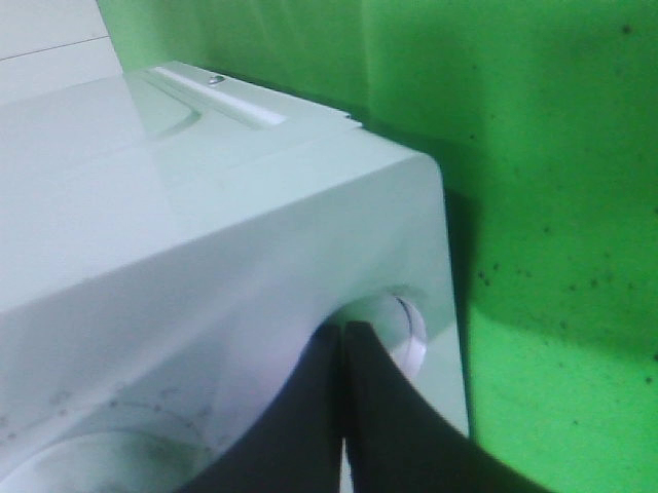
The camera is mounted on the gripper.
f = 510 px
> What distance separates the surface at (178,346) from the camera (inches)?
Roughly 3.8 inches.
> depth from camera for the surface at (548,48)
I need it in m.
0.093 meters, roughly.
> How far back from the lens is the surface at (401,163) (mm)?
Approximately 109 millimeters.
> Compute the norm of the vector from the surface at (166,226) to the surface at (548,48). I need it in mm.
Approximately 78 millimeters.
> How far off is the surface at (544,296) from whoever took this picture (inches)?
4.4 inches from the camera.
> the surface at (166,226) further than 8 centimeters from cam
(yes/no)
yes
